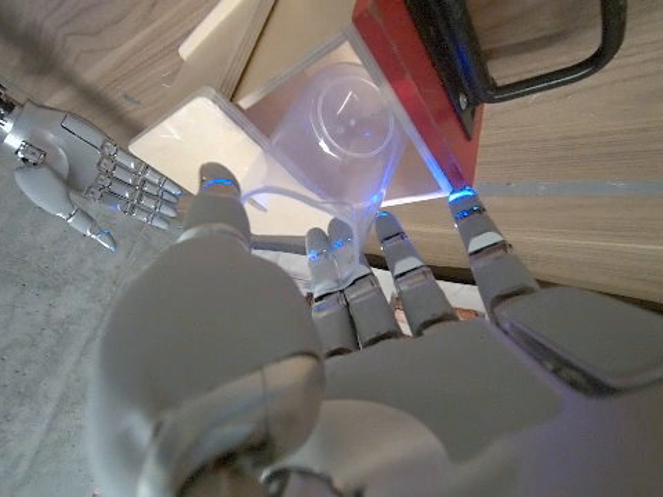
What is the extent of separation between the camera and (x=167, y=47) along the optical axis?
0.970ft

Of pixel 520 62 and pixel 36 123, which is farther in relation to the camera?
pixel 36 123

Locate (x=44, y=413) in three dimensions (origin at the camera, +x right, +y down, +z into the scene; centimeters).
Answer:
(-72.7, 38.5, 69.7)

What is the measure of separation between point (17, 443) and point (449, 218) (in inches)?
41.43

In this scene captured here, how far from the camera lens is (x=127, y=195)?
420mm

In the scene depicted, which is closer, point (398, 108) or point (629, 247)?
point (398, 108)

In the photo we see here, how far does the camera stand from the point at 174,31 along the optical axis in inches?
10.81

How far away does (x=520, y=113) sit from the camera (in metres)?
0.24

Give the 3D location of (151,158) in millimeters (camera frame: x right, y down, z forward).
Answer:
(-154, -70, 251)

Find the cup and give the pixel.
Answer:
(337, 118)

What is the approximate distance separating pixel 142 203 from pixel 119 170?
0.05 metres

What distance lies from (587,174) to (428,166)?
184 mm

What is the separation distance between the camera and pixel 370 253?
59.8cm

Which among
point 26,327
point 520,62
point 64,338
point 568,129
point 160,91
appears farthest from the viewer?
point 64,338

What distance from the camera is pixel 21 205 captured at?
65.0 centimetres

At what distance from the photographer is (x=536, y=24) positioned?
191 millimetres

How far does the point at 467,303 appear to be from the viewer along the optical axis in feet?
1.58

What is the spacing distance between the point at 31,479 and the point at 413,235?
1055 mm
